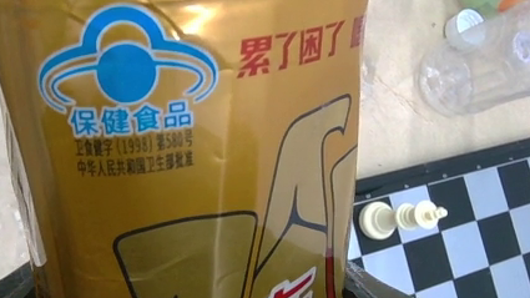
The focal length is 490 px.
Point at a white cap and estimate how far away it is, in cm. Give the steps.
Pixel: (460, 34)
Opposite edges: (448, 39), (483, 22)
Apparent span = √((483 - 448)² + (39 - 22)²) = 39 px
Real span ≈ 3.0 cm
Depth = focal length · real span / apparent span = 490 · 3.0 / 39 = 37.7 cm
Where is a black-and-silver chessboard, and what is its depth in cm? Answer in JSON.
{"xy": [500, 267], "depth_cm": 36.8}
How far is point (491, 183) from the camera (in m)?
0.377
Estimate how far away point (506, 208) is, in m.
0.378
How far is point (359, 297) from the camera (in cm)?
10.0
